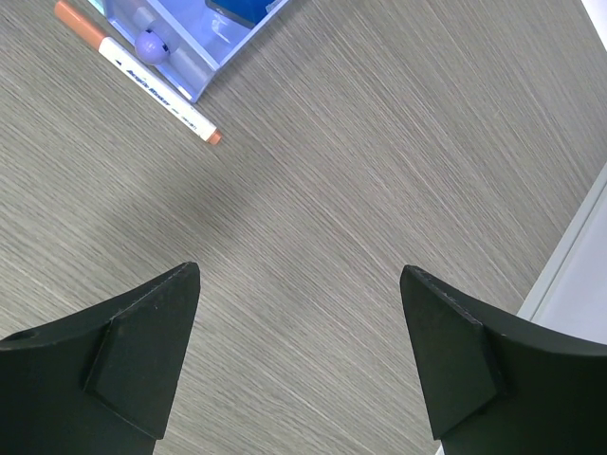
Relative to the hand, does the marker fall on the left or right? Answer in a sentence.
In this image, the marker sits on the gripper's left.
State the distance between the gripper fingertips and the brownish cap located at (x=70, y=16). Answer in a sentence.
Distance from the claw tips to the brownish cap located at (x=70, y=16) is estimated at 218 millimetres.
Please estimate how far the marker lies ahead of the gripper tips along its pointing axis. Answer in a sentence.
Along where the gripper points, the separation between its tips and the marker is 136 millimetres.
